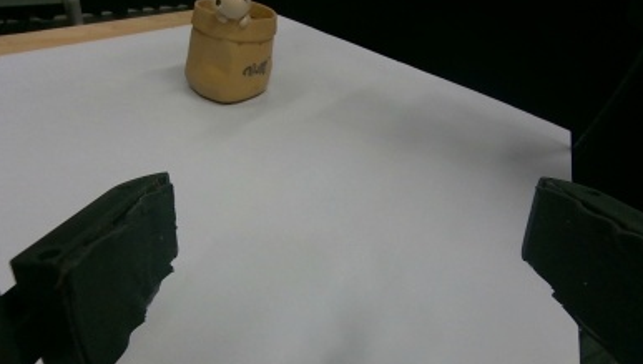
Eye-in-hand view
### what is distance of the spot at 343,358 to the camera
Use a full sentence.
From the lens, the spot at 343,358 is about 17.7 cm away.

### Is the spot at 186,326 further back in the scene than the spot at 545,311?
no

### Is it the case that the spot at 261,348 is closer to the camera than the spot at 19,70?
yes

